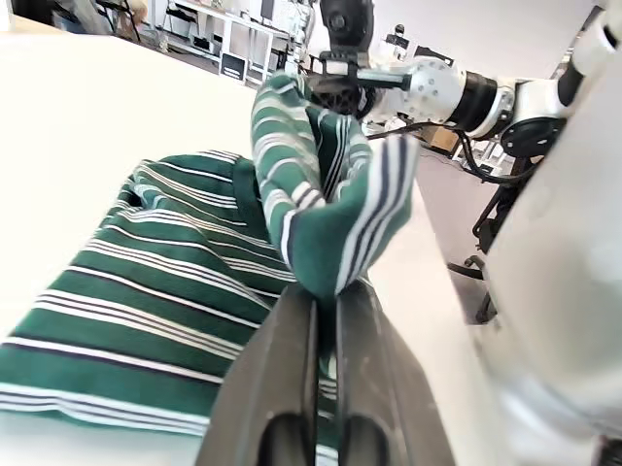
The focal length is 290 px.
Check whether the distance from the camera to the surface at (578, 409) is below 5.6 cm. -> No
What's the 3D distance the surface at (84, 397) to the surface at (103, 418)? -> 11 mm
